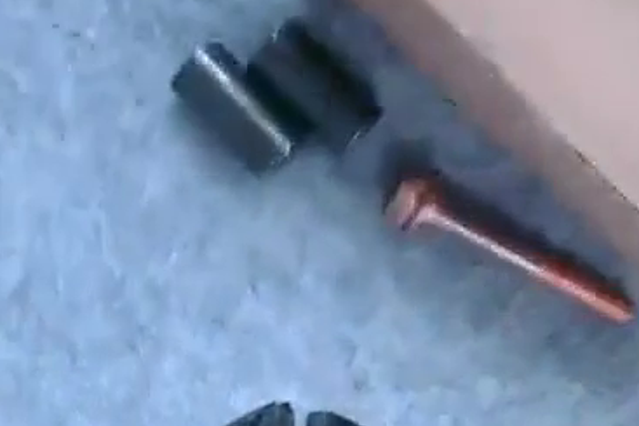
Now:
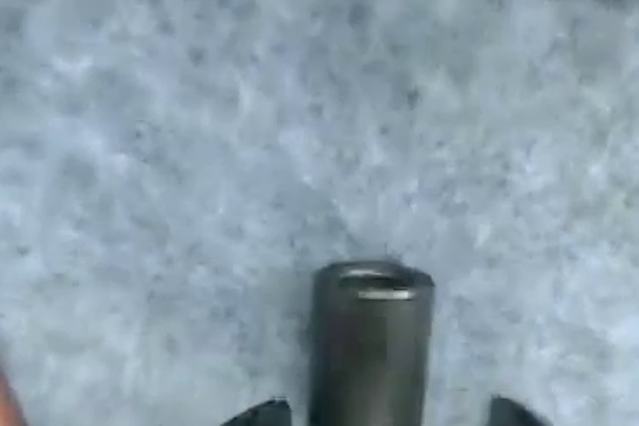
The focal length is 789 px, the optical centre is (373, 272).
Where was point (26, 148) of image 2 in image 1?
out of view
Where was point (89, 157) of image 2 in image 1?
out of view
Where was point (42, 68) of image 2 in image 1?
out of view
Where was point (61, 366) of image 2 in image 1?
out of view
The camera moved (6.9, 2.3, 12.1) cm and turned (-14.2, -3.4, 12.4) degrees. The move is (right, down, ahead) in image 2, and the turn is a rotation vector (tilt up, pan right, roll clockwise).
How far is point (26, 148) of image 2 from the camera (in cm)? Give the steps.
Match in image 1: out of view, so can't triangulate
Depth ≈ 11.0 cm
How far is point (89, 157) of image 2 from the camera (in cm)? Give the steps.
Match in image 1: out of view, so can't triangulate
Depth ≈ 11.1 cm
